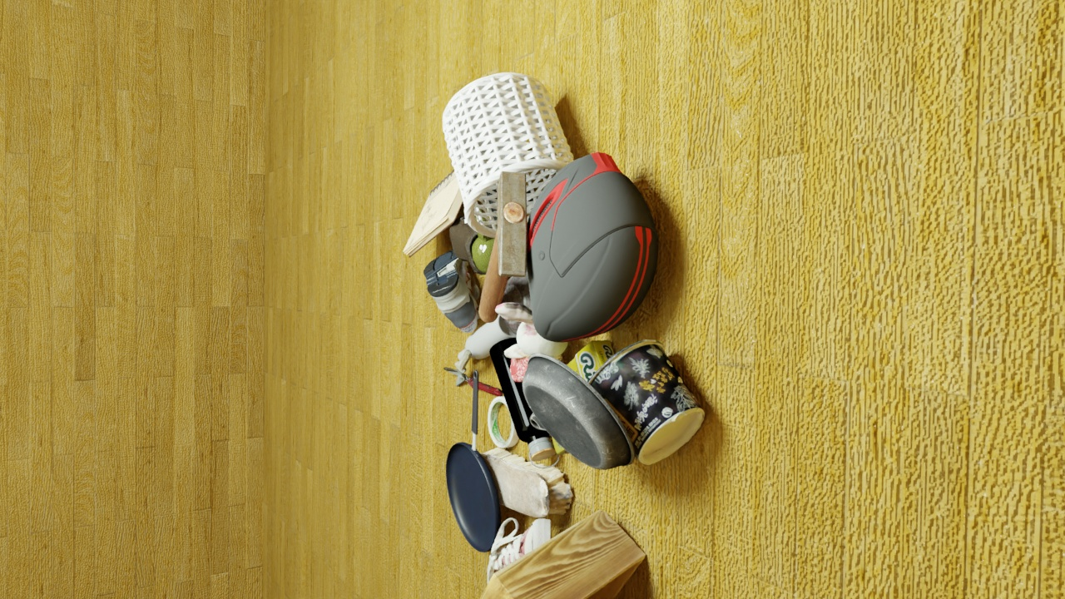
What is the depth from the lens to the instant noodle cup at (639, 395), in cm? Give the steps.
Edge pixels: (615, 353), (677, 450)
Real size across the view ≈ 15.0 cm
Size in pixels = √((677 − 615)² + (450 − 353)²) = 115 px
Focal length ≈ 760 px
Depth = focal length × real size ÷ size in pixels = 760 × 15.0 ÷ 115 = 99.1 cm
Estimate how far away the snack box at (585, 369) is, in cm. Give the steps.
Edge pixels: (609, 340), (555, 451)
Real size across the view ≈ 19.0 cm
Size in pixels = √((609 − 555)² + (451 − 340)²) = 123 px
Depth = focal length × real size ÷ size in pixels = 760 × 19.0 ÷ 123 = 117.4 cm
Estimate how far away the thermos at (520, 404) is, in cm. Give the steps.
Edge pixels: (499, 342), (542, 460)
Real size across the view ≈ 21.2 cm
Size in pixels = √((542 − 499)² + (460 − 342)²) = 126 px
Depth = focal length × real size ÷ size in pixels = 760 × 21.2 ÷ 126 = 127.9 cm
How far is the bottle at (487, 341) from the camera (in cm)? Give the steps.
Edge pixels: (472, 358), (517, 323)
Real size across the view ≈ 10.5 cm
Size in pixels = √((517 − 472)² + (358 − 323)²) = 57 px
Depth = focal length × real size ÷ size in pixels = 760 × 10.5 ÷ 57 = 140.0 cm
